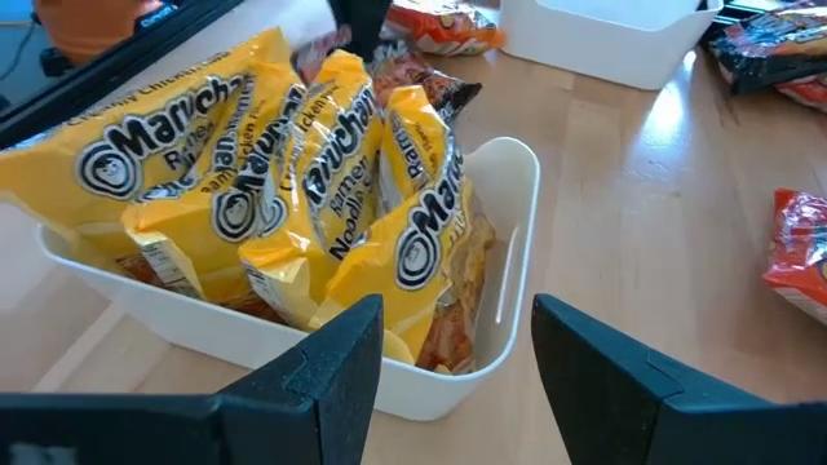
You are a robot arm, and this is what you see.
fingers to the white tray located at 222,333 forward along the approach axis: 2.1 in
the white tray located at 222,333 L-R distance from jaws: 3.6 in left
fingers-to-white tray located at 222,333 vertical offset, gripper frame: 1.6 in down
